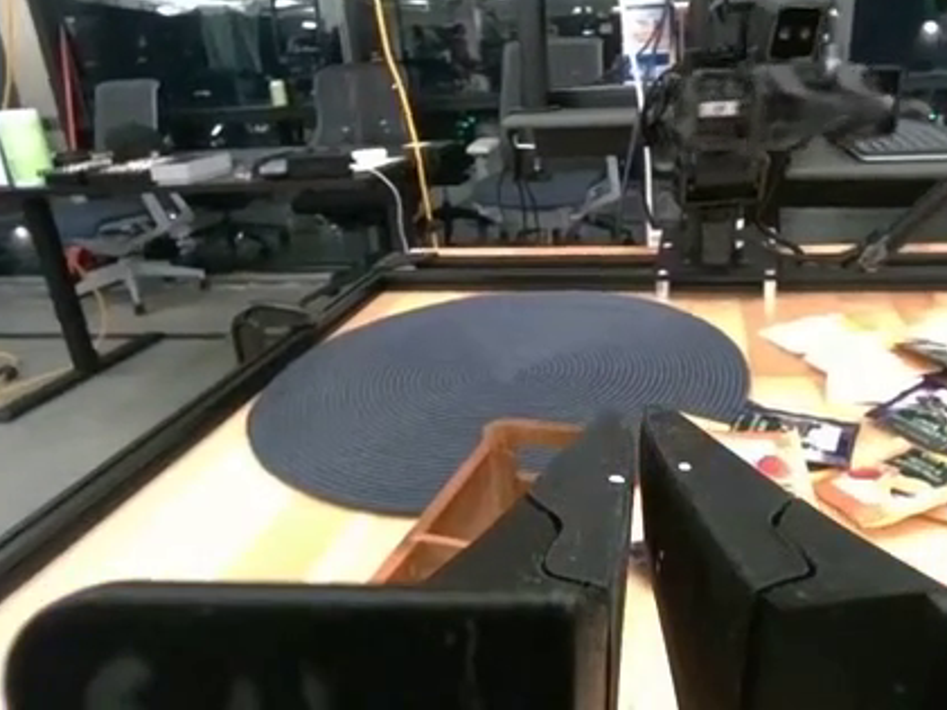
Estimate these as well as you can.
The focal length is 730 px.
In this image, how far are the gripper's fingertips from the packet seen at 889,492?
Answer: About 336 millimeters.
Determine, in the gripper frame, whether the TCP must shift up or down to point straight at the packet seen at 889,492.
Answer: Down.
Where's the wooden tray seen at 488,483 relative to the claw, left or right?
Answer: Left.
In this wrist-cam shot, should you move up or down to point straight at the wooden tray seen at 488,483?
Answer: Down.
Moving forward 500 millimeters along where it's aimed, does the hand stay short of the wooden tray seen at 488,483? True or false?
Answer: False.
